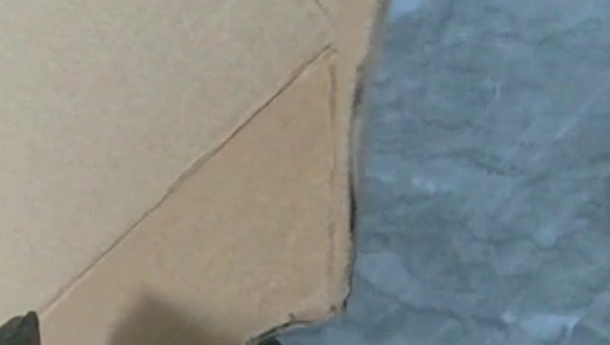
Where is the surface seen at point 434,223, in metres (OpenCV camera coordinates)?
(0.034, 0.015, 0.216)

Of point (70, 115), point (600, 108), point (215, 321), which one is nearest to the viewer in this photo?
point (215, 321)

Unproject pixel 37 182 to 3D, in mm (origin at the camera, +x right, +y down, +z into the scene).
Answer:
(-71, 2, 193)

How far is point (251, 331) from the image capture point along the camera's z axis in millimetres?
131

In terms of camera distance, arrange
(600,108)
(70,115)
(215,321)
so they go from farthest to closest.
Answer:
1. (600,108)
2. (70,115)
3. (215,321)

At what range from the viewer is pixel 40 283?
0.20m

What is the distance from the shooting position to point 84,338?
0.597 ft

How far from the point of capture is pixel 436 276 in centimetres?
21.3

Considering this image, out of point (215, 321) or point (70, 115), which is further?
point (70, 115)

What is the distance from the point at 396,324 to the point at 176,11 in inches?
4.16

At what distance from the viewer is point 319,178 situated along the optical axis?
0.443 ft

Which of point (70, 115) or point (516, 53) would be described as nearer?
point (70, 115)

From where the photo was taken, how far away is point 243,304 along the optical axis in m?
0.14

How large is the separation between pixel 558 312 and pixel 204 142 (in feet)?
0.33

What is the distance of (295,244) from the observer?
0.13 metres

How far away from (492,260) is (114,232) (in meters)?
0.10

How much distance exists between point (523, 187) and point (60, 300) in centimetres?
12.7

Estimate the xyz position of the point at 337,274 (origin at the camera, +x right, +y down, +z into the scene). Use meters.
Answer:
(0.005, 0.017, 0.125)

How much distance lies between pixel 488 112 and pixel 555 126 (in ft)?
0.06

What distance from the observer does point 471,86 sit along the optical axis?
0.22 meters

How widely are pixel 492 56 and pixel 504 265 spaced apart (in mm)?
57

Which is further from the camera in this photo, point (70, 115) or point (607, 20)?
point (607, 20)

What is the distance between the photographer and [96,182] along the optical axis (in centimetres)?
18.3
